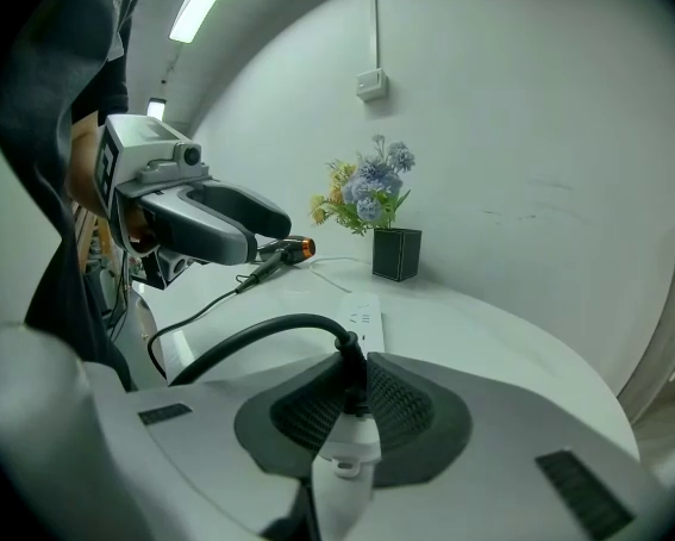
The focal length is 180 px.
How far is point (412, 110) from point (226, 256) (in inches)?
23.82

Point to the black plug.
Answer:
[350, 400]

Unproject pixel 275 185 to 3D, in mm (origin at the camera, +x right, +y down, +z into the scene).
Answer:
(-308, -412, 811)

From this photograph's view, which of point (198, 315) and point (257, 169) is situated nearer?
point (198, 315)

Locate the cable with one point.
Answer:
(245, 337)

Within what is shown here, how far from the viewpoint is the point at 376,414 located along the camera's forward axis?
8.9 cm

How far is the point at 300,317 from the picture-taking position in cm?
9.9

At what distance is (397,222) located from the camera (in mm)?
508

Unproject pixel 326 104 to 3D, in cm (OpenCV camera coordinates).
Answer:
(-5.7, -64.3, 54.5)

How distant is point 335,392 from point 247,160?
125.2cm

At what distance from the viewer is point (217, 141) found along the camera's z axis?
121.9cm

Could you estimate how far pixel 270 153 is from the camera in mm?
791

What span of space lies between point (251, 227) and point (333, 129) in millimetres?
610

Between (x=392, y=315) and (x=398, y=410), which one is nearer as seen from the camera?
(x=398, y=410)

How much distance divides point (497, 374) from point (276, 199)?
951mm

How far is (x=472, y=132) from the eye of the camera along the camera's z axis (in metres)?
0.314

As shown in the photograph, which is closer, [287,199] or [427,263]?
[427,263]

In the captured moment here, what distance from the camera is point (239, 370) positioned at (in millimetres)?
170

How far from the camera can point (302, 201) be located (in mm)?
720
